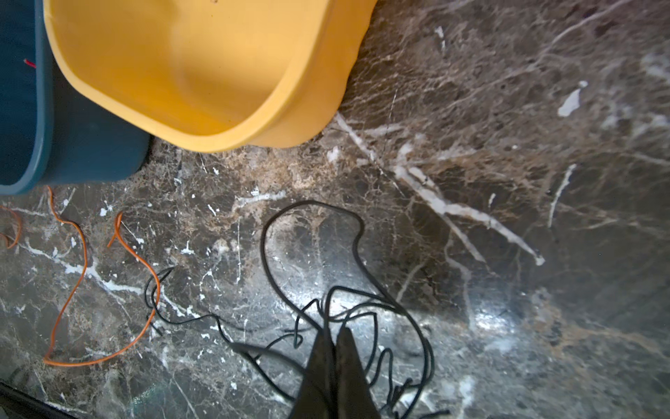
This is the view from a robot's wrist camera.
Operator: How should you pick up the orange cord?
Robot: Pinch it gently at one point along its length and lift slowly so it doesn't snag or tangle.
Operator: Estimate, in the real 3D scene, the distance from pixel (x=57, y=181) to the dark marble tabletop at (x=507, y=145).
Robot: 26.6 cm.
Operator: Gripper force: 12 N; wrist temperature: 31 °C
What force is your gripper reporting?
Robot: My gripper is reporting a force of 12 N.
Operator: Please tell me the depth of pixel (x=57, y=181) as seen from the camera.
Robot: 15.1 cm.
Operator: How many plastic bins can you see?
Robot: I can see two bins.
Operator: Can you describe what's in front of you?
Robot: I'm looking down at a dark, brownish marble surface with white veins. A yellow container and a blue one sit at the upper left, with an orange cord below them. Thin black cord is looped and tangled around the lower middle of the view, near my gripper.
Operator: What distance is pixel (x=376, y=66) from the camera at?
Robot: 13.0 cm.
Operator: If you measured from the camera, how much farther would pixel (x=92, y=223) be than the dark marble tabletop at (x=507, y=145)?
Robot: 11.7 cm.
